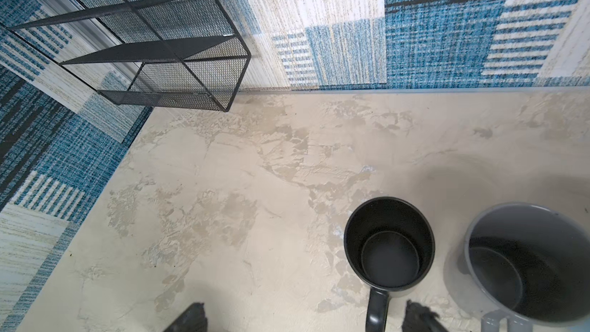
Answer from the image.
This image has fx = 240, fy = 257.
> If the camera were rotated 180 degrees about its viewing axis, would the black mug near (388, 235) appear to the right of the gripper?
No
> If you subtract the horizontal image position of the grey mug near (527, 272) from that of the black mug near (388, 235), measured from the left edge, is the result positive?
No
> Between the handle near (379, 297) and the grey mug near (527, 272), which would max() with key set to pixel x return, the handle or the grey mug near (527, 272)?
The grey mug
